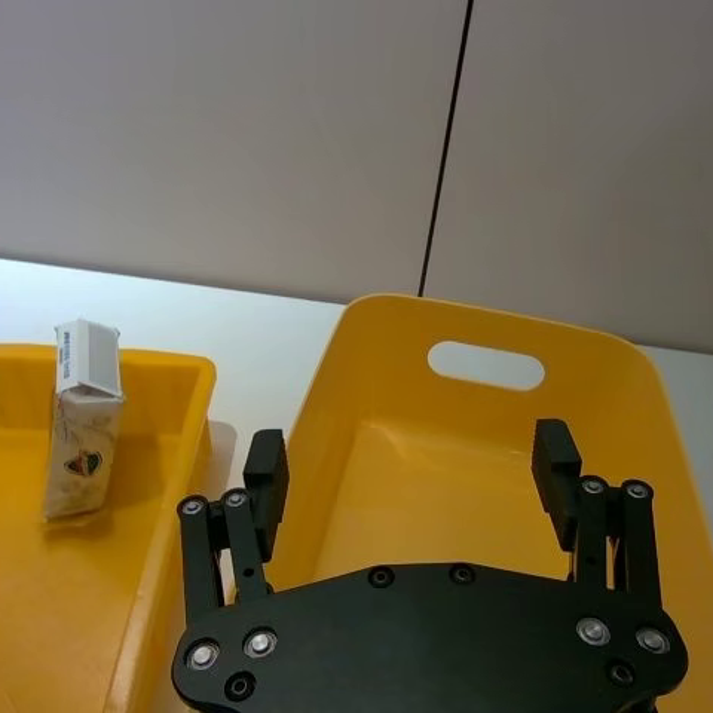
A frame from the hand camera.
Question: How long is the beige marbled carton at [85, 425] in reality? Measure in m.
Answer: 0.122

